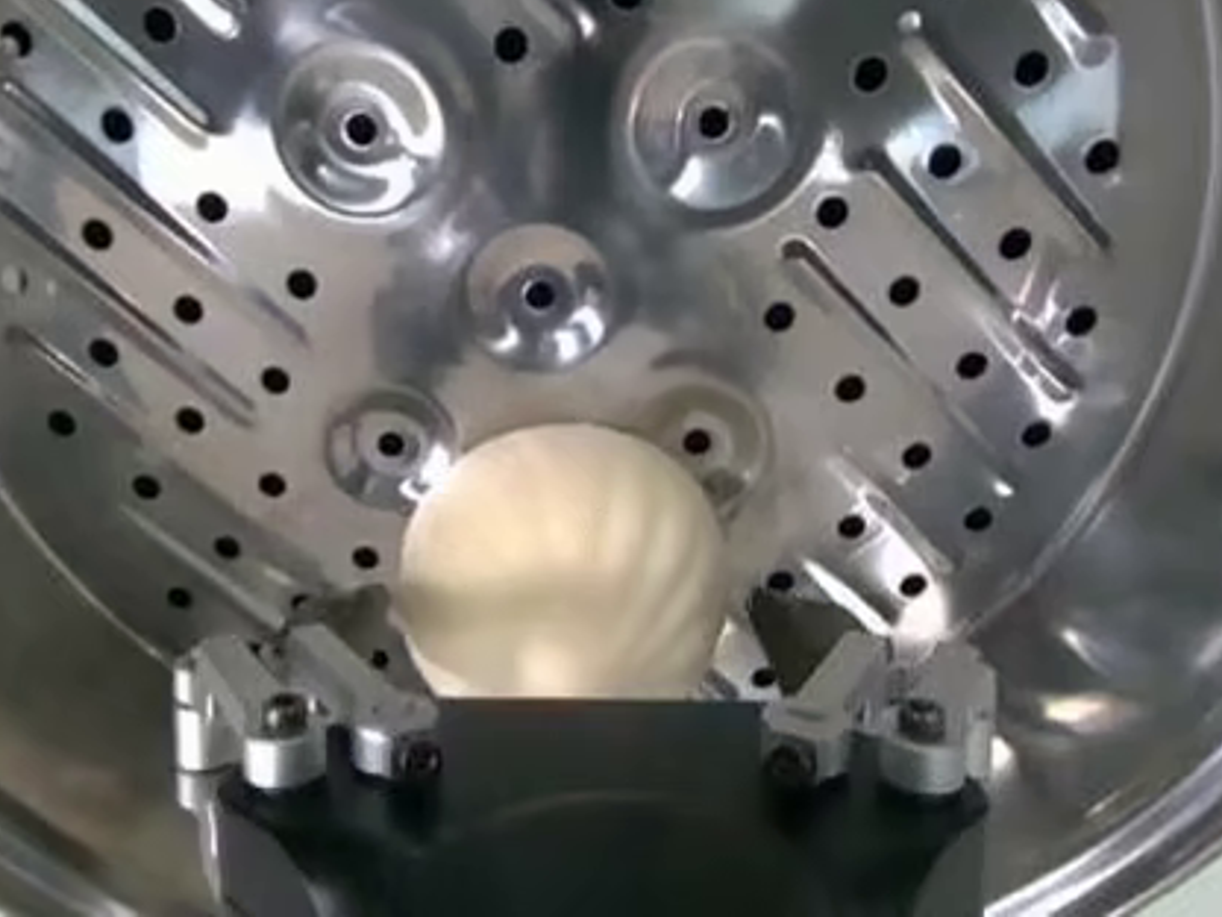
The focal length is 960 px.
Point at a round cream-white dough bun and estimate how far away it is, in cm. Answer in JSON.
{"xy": [559, 562], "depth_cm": 22.4}
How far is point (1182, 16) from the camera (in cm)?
18.0
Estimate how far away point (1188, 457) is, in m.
0.199
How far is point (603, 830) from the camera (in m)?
0.136
